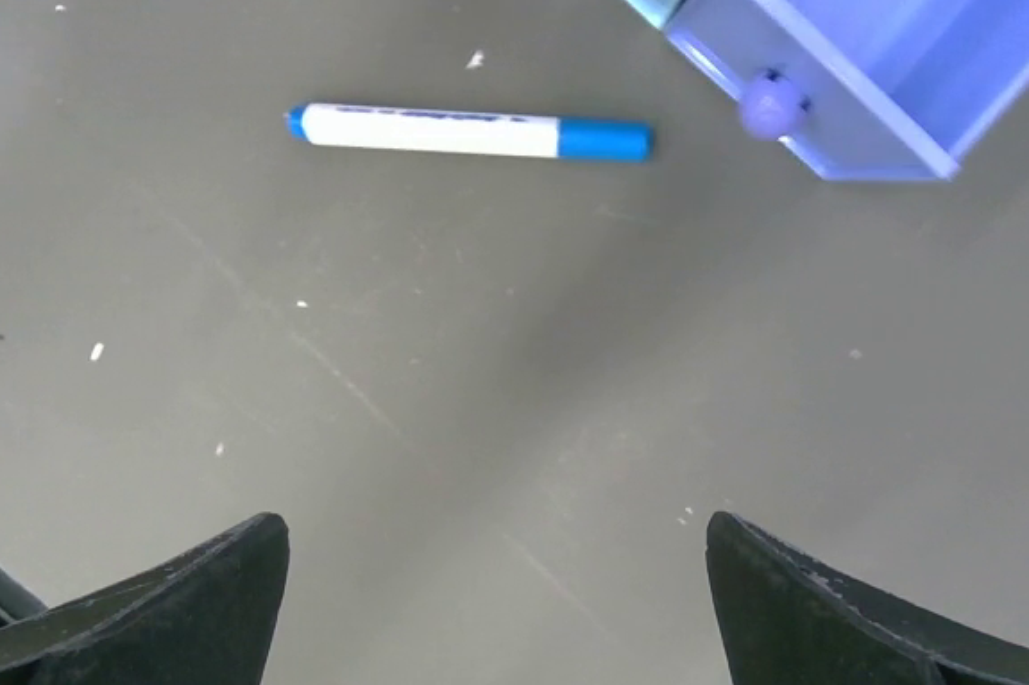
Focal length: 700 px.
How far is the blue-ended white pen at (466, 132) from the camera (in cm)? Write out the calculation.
Physical size: about 12.4 cm
Edge pixels: (286, 122), (651, 143)
Size in pixels = sqrt((651 - 286)^2 + (143 - 122)^2) = 366 px
Depth = focal length * physical size / size in pixels = 700 * 12.4 / 366 = 23.7 cm
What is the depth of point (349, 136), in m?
0.240
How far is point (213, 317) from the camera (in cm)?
27.1
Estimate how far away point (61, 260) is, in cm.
27.0
